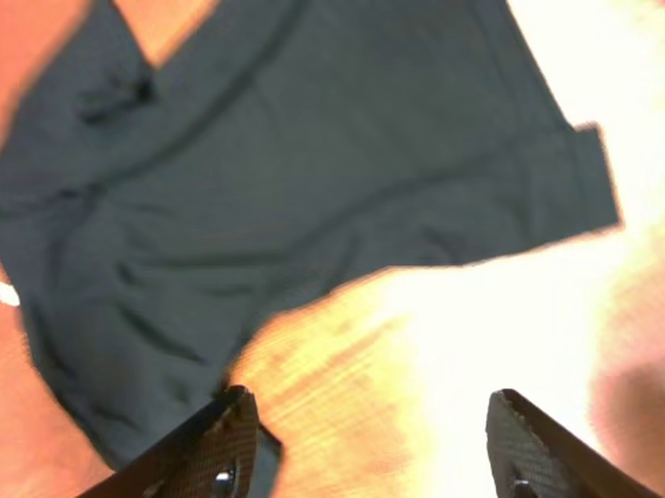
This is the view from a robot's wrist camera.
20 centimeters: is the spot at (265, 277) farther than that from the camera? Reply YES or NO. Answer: YES
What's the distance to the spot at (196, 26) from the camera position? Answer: The depth of the spot at (196, 26) is 41.3 centimeters.
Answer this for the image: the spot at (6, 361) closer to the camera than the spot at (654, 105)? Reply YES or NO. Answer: NO
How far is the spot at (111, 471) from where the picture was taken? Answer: The estimated depth of the spot at (111, 471) from the camera is 51.3 centimeters.
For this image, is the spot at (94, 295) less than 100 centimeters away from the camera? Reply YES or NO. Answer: YES
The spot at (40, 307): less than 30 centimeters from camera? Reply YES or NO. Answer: NO
